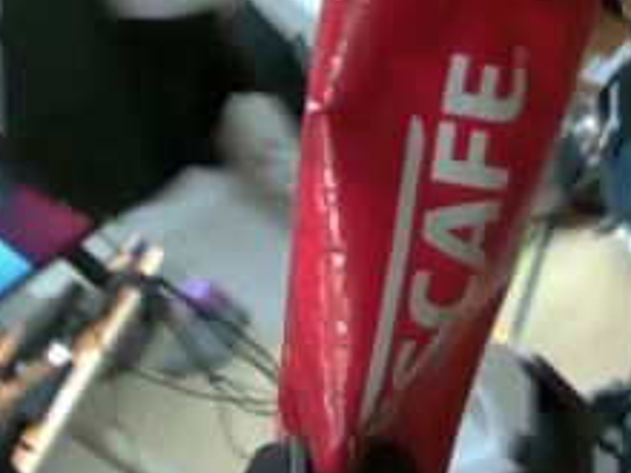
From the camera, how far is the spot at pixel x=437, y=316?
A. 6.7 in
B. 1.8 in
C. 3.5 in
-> C
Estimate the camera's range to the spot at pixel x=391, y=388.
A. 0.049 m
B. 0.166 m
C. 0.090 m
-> C
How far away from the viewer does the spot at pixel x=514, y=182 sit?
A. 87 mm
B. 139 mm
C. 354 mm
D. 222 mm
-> A
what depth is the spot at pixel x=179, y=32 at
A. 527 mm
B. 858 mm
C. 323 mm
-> C
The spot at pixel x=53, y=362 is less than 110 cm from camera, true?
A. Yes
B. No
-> B
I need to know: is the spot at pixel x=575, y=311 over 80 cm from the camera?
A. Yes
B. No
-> A
